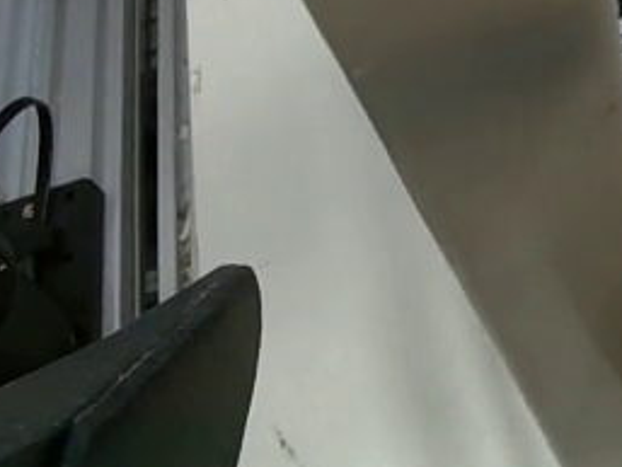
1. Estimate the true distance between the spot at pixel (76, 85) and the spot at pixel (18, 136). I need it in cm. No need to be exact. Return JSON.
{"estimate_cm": 4}
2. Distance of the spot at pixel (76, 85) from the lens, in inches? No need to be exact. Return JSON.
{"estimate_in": 23}
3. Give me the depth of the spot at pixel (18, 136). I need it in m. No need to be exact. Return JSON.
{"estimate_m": 0.58}
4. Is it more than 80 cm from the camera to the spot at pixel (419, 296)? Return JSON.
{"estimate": false}
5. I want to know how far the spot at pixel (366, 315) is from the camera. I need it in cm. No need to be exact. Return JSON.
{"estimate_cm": 45}
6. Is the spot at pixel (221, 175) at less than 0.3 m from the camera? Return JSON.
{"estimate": false}
